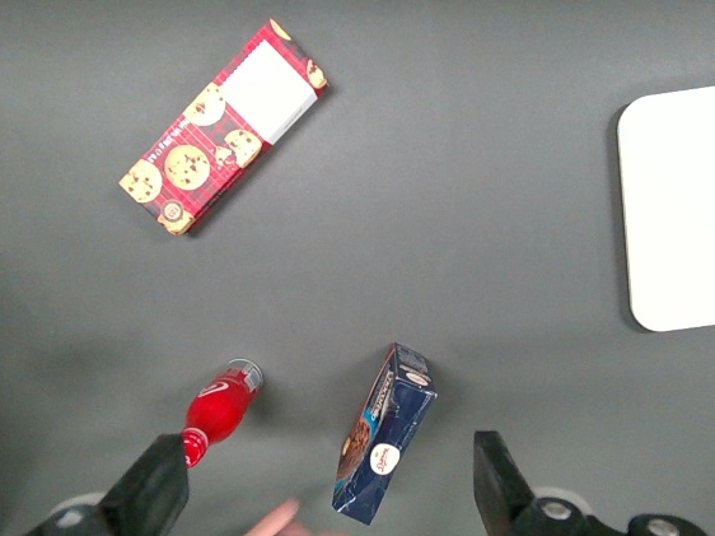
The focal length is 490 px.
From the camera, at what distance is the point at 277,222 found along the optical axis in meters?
0.576

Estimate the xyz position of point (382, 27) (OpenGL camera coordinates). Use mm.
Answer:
(27, 262, -539)

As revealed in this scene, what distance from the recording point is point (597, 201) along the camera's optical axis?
0.566 m

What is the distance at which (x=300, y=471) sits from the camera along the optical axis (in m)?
0.632

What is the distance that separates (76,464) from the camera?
62.6cm

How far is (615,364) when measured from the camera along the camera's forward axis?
1.963 ft

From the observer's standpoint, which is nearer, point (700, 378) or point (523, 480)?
point (523, 480)

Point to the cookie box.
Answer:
(384, 436)

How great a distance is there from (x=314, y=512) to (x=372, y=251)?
0.353 metres

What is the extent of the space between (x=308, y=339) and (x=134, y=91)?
34.5 centimetres

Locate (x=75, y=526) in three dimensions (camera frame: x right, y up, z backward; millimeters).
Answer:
(-58, -53, -101)

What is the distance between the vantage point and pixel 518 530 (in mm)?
96

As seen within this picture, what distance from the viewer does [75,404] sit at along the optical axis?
613mm

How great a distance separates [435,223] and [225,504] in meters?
0.451

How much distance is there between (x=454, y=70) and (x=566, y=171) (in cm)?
17.0

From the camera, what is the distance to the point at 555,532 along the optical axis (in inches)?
3.75

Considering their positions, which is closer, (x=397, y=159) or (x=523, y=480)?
(x=523, y=480)

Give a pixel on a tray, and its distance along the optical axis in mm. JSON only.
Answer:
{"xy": [696, 206], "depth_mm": 559}
